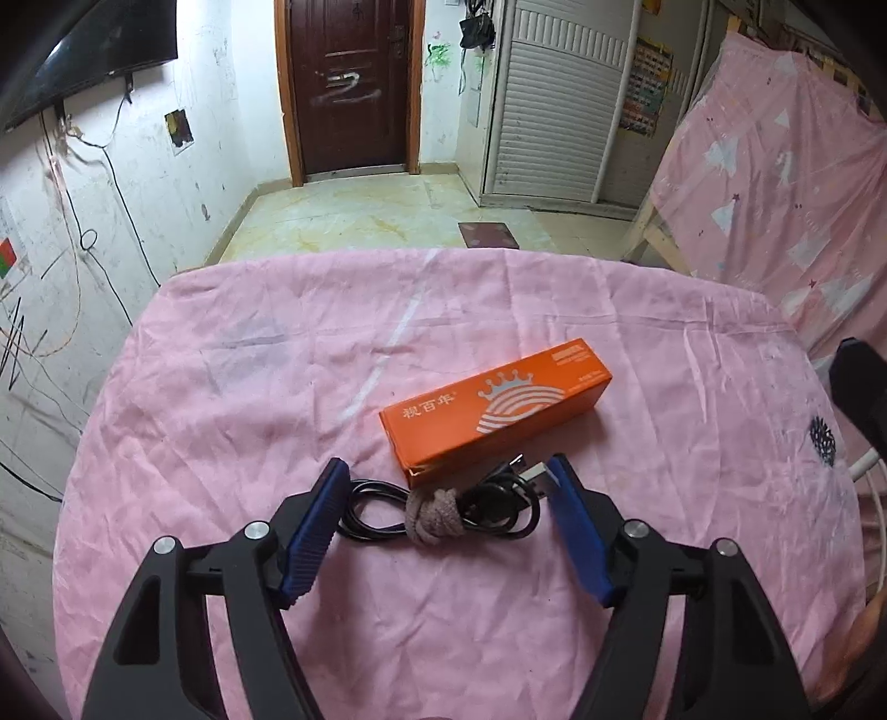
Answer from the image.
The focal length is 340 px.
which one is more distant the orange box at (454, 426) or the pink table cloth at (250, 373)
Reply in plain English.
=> Of the orange box at (454, 426) and the pink table cloth at (250, 373), the camera is farther from the pink table cloth.
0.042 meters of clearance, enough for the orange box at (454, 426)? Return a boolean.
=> True
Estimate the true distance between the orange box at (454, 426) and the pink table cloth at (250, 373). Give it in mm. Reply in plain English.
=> The distance separating the orange box at (454, 426) and the pink table cloth at (250, 373) is roughly 104 millimeters.
